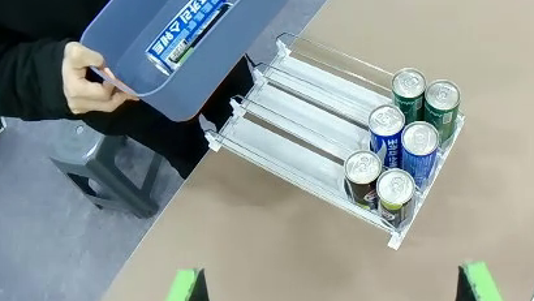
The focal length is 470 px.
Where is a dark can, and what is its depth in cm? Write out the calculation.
Location: (362, 167)
Endpoints: (344, 180), (377, 180)
Span in pixels = 377 − 344 = 33 px
Physical span ≈ 4.5 cm
Depth = focal length × physical span ÷ span in pixels = 470 × 4.5 ÷ 33 = 64.1 cm
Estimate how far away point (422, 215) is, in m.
0.720
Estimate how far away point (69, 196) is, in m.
1.839
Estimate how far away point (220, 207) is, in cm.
76.7
